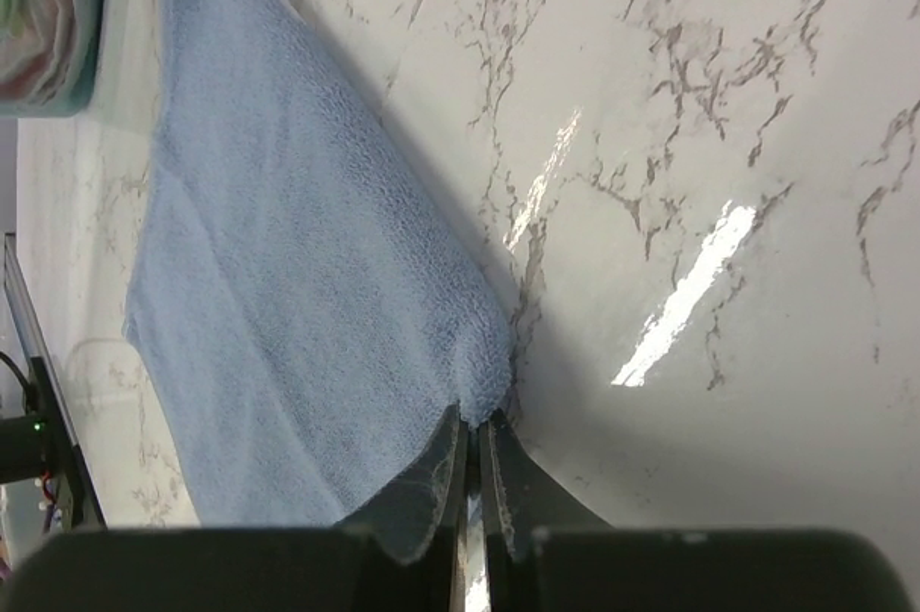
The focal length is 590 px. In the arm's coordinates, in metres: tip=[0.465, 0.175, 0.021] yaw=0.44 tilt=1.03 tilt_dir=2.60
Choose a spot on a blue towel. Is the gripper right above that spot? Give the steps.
Blue towel: pixel (311, 312)
Spot straight below the gripper: (503, 416)
Error right in the image ≈ -0.086 m
Error up in the image ≈ 0.027 m
Image right, in the arm's axes = (cos(yaw), sin(yaw)) = (cos(0.44), sin(0.44)) = (0.905, 0.426)
Image up, in the arm's axes = (-sin(yaw), cos(yaw)) = (-0.426, 0.905)
Move = error right × image right + error up × image up = -0.086 × (0.905, 0.426) + 0.027 × (-0.426, 0.905) = (-0.089, -0.012) m
Goal = tip + move = (0.465, 0.175) + (-0.089, -0.012) = (0.376, 0.163) m
Length of the move = √((-0.089)² + (-0.012)²) = 0.090 m
Lined up (within 0.02 m)? 0.090 ≥ 0.02, so no
